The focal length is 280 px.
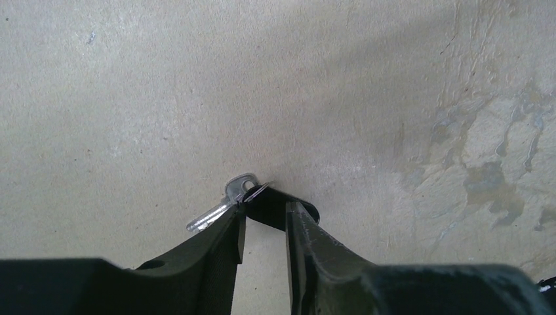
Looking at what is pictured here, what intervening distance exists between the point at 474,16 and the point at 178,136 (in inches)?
6.85

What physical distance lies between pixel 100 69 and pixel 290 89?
0.336 ft

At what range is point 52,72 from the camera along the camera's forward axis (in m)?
0.148

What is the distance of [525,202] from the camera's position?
17.6 centimetres

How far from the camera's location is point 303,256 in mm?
83

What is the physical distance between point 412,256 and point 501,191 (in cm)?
6.8

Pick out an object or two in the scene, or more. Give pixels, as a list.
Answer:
- silver key [220,209]

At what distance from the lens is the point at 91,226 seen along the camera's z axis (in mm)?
169

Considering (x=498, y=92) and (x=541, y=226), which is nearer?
(x=498, y=92)

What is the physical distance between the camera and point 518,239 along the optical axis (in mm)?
182

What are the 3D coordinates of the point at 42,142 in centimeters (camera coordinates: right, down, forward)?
(-13.5, -1.0, 15.7)

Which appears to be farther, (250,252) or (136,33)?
(250,252)

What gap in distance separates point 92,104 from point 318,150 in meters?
0.128

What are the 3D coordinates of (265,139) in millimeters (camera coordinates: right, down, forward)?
(-9, -12, 161)

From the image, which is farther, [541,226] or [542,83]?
[541,226]

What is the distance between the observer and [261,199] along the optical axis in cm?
16.6

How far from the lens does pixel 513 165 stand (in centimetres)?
17.0

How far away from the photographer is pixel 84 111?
0.154 meters
